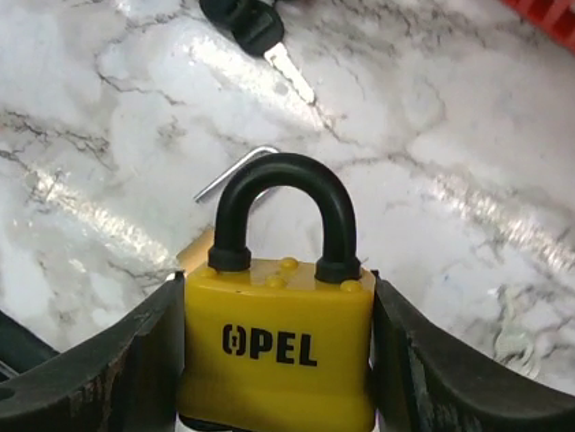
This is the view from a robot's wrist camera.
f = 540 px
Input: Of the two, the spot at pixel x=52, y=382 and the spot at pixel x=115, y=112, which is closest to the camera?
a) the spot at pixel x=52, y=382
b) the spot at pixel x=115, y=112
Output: a
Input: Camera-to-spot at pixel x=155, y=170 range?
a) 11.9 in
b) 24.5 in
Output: a
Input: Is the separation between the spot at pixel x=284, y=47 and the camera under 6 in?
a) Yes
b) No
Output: b
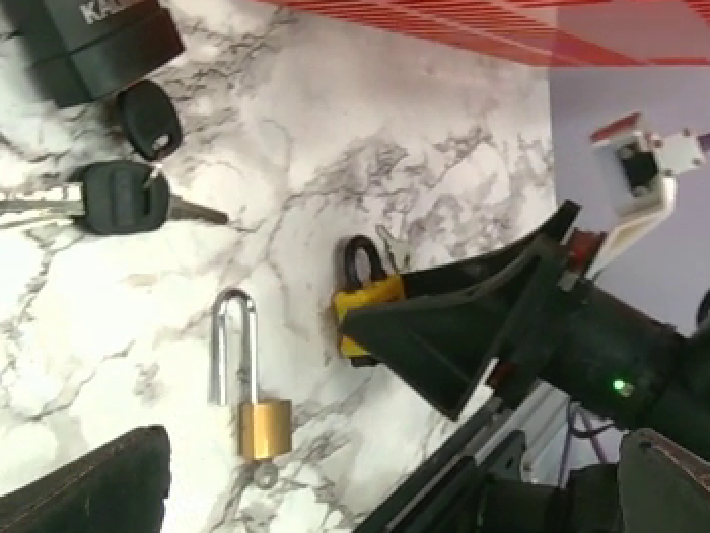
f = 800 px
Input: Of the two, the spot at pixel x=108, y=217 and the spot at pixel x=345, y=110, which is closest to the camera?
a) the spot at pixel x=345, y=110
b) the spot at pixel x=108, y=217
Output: b
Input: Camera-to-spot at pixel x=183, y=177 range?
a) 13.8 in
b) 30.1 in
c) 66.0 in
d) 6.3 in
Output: a
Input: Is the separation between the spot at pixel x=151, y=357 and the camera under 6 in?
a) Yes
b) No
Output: b
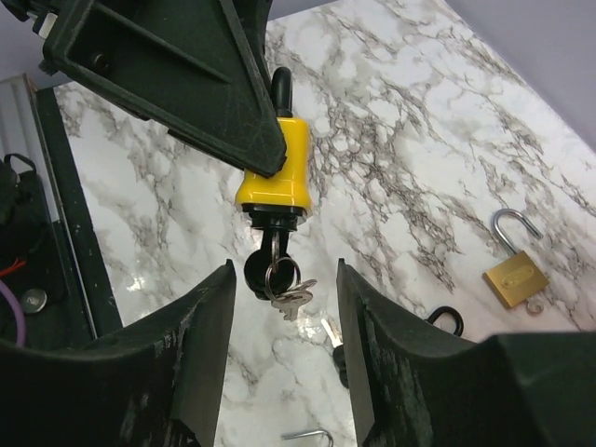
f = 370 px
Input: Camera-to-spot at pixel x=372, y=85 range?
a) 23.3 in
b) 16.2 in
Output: a
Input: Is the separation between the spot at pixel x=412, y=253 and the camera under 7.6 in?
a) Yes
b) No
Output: b
